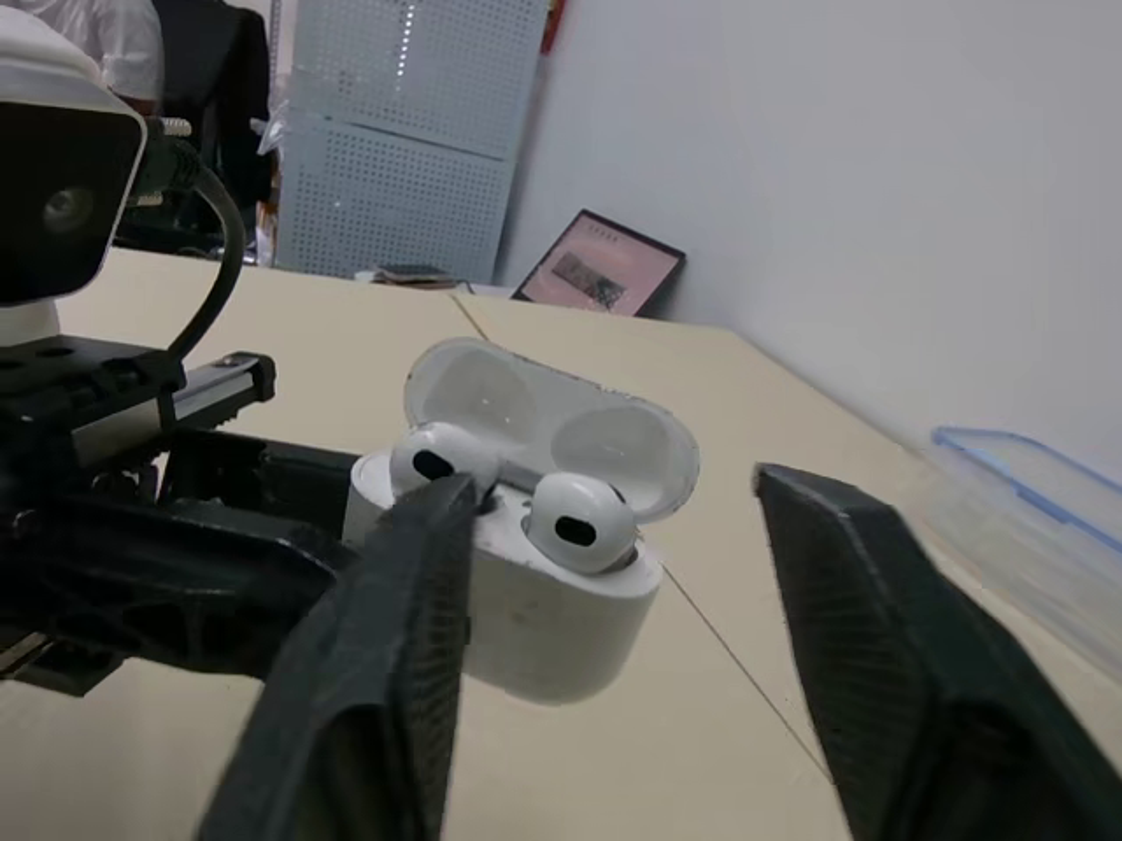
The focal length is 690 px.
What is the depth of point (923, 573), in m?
0.07
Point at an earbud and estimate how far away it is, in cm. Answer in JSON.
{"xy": [579, 524], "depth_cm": 10.5}
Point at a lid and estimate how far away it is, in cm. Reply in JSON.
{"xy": [551, 421], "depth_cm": 11.4}
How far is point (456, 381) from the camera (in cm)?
11.8
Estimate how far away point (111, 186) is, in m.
0.13
